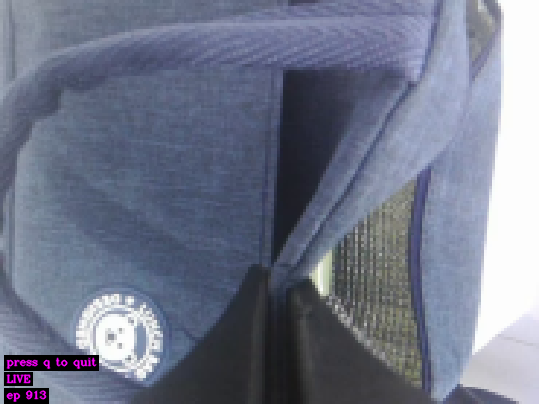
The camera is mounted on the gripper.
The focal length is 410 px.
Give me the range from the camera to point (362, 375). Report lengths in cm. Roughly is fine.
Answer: 7
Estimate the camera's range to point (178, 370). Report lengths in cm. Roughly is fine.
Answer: 7
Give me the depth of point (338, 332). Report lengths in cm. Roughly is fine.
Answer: 8
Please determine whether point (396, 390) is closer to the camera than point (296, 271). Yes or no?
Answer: yes
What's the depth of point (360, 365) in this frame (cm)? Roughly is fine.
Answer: 7
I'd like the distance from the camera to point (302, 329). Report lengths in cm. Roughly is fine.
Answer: 9
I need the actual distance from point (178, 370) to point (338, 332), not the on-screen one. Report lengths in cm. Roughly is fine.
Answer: 3
